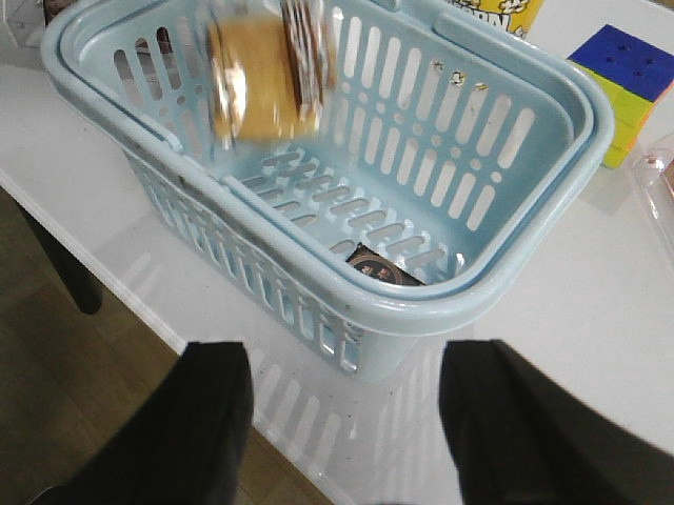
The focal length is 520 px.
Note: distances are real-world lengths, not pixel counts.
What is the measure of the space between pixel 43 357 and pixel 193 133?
1024mm

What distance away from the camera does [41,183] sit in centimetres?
48.2

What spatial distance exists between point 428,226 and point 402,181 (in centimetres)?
4.8

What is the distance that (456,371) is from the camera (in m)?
0.10

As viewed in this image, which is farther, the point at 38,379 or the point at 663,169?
the point at 38,379

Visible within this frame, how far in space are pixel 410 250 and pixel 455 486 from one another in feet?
0.63

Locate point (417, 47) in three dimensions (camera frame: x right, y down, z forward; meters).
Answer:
(0.061, -0.140, 0.380)

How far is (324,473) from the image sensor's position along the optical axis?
35.3cm

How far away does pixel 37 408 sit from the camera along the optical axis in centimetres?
116.5

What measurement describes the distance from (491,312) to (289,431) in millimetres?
192

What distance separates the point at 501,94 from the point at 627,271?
22.6cm

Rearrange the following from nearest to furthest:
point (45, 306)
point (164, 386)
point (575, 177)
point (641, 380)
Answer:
point (164, 386) → point (575, 177) → point (641, 380) → point (45, 306)

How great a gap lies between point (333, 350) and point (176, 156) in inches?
7.29

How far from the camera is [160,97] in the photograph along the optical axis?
16.65 inches

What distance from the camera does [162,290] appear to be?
0.42m

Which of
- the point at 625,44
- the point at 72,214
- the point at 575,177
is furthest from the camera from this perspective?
the point at 625,44

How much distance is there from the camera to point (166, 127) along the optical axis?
0.43 m

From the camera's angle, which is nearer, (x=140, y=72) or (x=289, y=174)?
(x=140, y=72)

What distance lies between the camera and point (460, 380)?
0.322 feet

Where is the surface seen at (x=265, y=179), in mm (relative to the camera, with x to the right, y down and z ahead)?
(-65, -59, 497)

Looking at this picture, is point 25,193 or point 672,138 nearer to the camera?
point 25,193

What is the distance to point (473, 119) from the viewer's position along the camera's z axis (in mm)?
387

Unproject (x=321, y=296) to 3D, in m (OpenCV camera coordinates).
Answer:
(-0.005, 0.026, 0.237)
